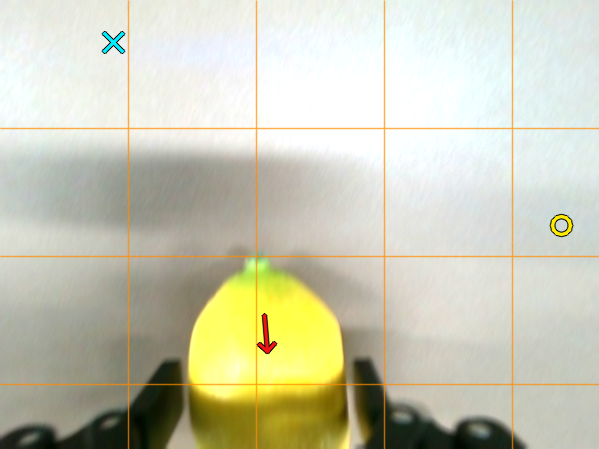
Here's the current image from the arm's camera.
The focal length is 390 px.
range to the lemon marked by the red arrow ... 0.122 m
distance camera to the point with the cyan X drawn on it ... 0.140 m
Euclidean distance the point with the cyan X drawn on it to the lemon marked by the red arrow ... 0.122 m
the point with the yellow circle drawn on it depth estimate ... 0.157 m
